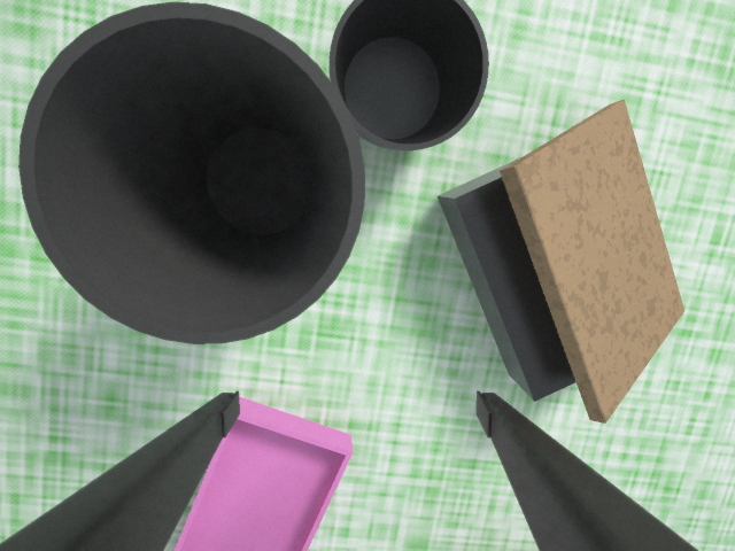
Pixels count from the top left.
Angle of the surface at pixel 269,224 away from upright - 90°
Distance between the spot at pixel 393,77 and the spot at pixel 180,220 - 0.11 metres
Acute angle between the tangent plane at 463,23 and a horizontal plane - 88°
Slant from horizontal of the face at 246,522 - 0°
